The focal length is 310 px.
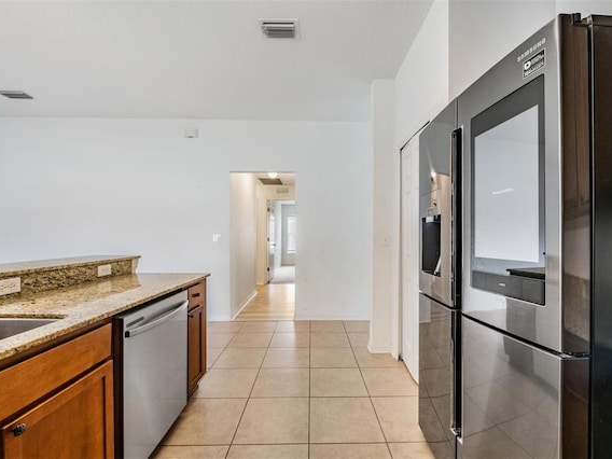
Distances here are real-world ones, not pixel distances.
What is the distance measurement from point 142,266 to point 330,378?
10.3ft

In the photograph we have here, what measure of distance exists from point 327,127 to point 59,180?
12.5ft

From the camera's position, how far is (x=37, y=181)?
449 centimetres

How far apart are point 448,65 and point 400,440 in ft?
7.37

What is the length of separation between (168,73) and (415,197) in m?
2.66

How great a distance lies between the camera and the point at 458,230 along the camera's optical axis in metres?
1.28

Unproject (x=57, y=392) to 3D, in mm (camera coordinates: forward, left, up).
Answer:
(1078, 831, -548)

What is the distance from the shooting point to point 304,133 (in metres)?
4.44

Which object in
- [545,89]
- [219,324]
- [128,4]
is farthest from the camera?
[219,324]

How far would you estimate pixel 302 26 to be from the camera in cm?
237

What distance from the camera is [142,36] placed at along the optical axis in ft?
8.27

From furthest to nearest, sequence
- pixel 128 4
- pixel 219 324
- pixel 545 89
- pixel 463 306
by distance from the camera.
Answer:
pixel 219 324 → pixel 128 4 → pixel 463 306 → pixel 545 89

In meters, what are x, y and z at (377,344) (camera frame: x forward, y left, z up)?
(3.18, -0.74, -1.17)

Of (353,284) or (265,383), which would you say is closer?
(265,383)

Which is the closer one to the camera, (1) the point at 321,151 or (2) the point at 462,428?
(2) the point at 462,428

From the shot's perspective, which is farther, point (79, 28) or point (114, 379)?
point (79, 28)

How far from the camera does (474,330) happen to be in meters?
1.18

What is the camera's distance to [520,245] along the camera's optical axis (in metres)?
0.96

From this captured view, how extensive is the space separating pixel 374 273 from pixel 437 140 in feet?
6.37

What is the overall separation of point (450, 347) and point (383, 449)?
86 centimetres

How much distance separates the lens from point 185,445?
1830 millimetres

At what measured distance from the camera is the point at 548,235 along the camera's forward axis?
0.84 metres

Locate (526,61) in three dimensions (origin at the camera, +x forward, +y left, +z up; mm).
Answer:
(917, -661, 501)
